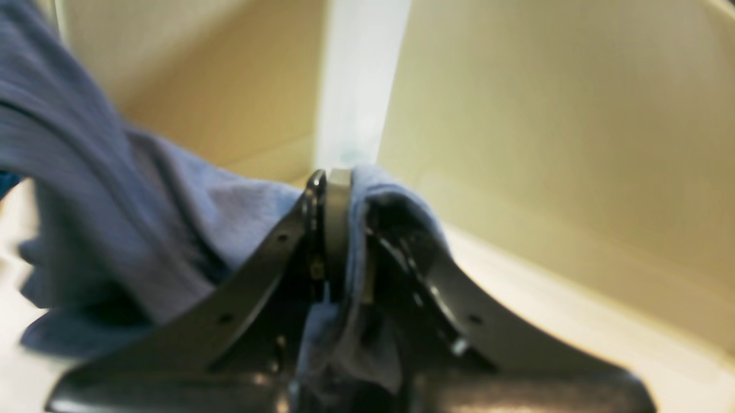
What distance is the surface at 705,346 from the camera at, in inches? ~17.1 in
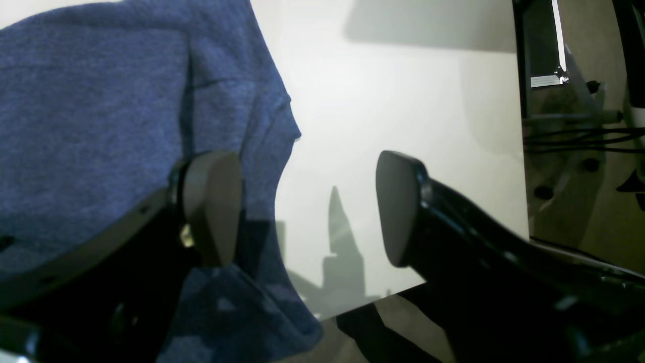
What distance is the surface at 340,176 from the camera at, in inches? ~7.4 in
